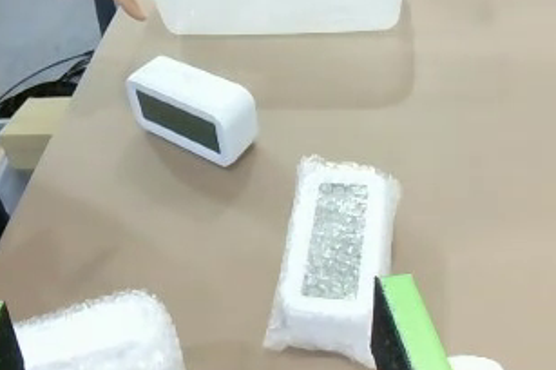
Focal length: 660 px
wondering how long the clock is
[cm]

14.0 cm

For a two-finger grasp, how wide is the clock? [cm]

8.0 cm

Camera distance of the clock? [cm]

61.8 cm

